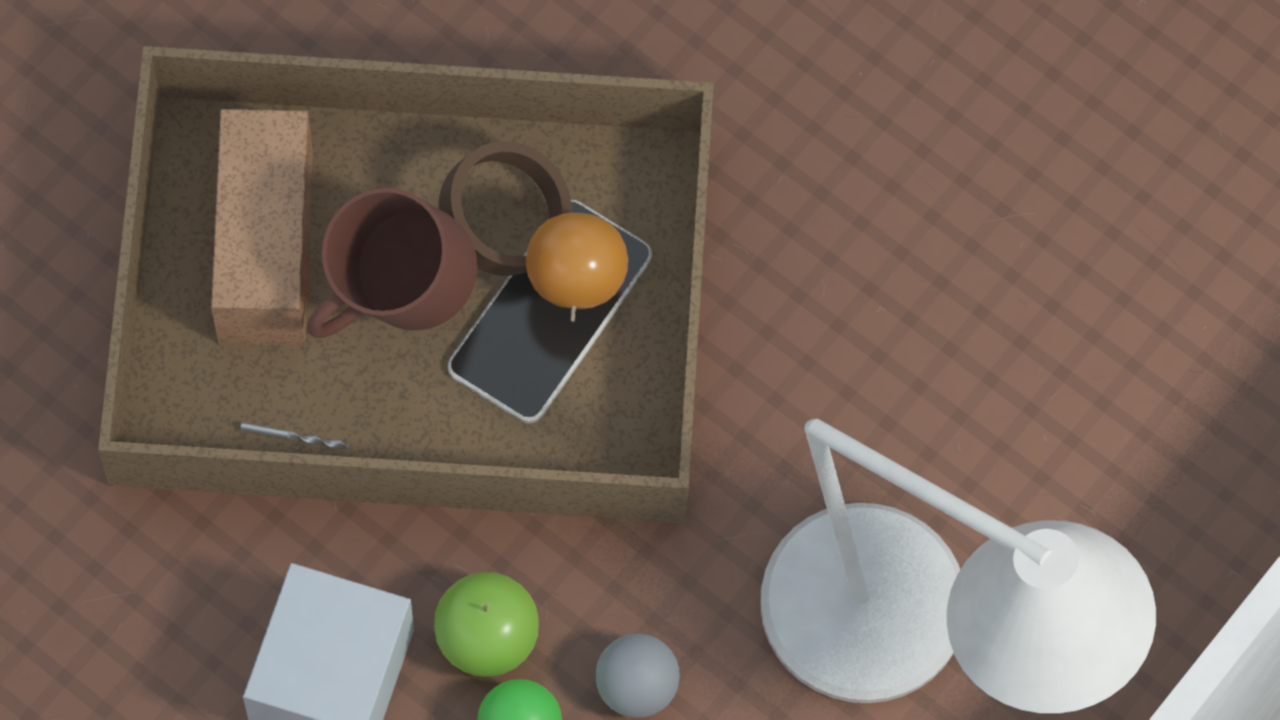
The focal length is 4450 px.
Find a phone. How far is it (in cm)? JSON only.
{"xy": [536, 338], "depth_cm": 311.3}
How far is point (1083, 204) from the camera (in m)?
3.168
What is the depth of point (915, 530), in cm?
306.2
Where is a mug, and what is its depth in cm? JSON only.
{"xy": [394, 263], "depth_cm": 308.5}
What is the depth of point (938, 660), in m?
3.030
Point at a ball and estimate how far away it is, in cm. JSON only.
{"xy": [637, 675], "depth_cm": 298.3}
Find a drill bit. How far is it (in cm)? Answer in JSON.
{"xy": [290, 435], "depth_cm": 308.9}
